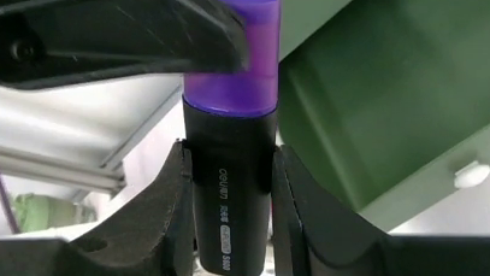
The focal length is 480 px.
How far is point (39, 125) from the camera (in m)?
0.79
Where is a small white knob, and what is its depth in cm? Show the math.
Position in the image: (471, 175)
Opposite edges: (454, 186), (487, 164)
Apparent span = √((487 - 454)² + (186 - 164)²) = 40 px
Physical span ≈ 2.2 cm
Depth = focal length × physical span / apparent span = 480 × 2.2 / 40 = 26.4 cm
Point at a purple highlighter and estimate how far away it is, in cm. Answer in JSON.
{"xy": [263, 54], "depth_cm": 12.0}
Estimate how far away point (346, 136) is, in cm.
36.7
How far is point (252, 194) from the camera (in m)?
0.14
